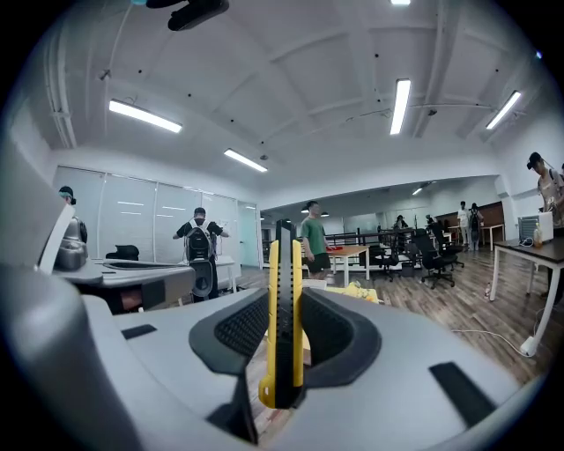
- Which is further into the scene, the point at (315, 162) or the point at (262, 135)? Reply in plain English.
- My answer is the point at (315, 162).
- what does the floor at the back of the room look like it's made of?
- it looks like wood or wood-style planks.
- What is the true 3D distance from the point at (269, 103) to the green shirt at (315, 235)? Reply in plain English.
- Roughly 295 centimeters in a straight line.
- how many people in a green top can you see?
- just one
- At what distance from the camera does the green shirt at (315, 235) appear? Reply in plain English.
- Roughly 209 centimeters from the viewpoint.
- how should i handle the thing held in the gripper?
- keep the blade retracted and hold it by the handle
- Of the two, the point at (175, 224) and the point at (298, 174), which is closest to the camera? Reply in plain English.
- The point at (175, 224) is closest.
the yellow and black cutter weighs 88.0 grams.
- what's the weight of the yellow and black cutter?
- 88.0 grams
